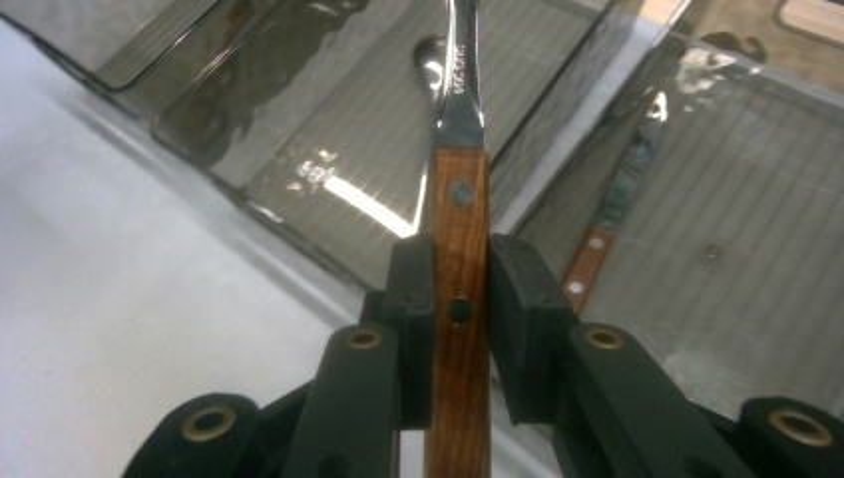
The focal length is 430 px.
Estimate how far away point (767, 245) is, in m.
0.227
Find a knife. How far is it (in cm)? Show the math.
Location: (458, 433)
Endpoints: (434, 239), (488, 239)
Apparent size = 488 − 434 = 54 px
Physical size ≈ 1.1 cm
Distance from the camera = focal length × physical size / apparent size = 430 × 1.1 / 54 = 8.8 cm
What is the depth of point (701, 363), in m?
0.210
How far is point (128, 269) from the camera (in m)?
0.268
